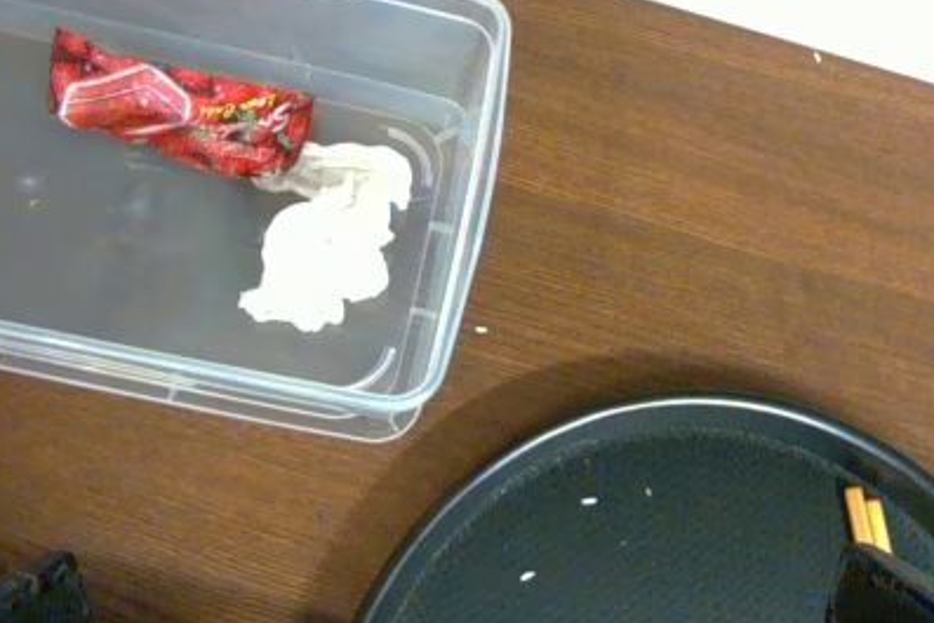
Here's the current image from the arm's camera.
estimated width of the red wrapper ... 44 millimeters
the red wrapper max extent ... 132 millimeters
